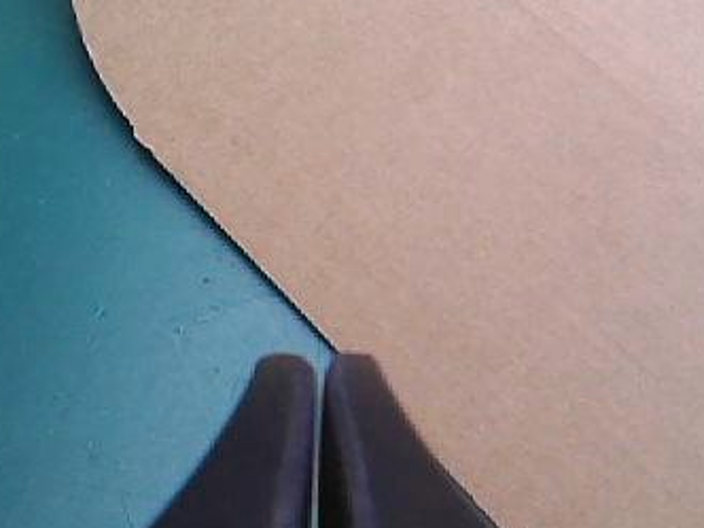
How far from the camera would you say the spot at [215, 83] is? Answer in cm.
Approx. 30.1 cm.

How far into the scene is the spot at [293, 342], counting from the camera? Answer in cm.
Approx. 27.0 cm.

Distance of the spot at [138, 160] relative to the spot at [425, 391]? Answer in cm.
Approx. 10.1 cm.

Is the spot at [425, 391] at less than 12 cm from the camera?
No.

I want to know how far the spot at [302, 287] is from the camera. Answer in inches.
Approx. 10.9 in.

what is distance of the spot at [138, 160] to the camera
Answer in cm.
Approx. 28.9 cm.

